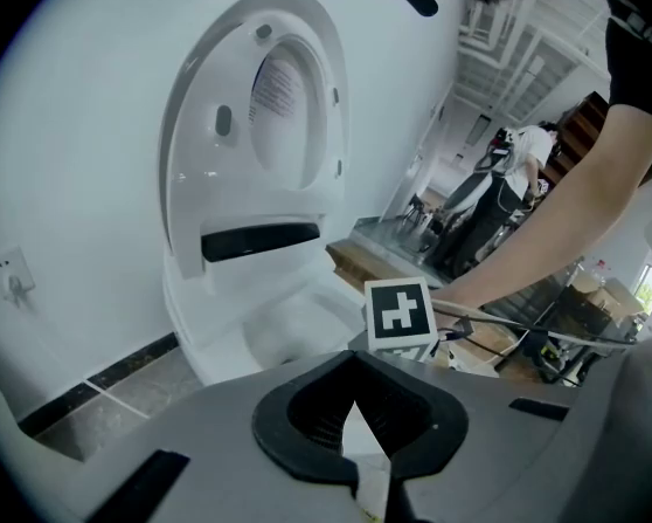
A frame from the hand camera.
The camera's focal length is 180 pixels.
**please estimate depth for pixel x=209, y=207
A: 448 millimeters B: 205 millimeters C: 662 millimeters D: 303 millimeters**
B

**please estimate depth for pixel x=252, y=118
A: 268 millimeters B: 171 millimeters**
A

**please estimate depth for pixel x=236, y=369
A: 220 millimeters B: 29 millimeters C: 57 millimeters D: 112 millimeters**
A

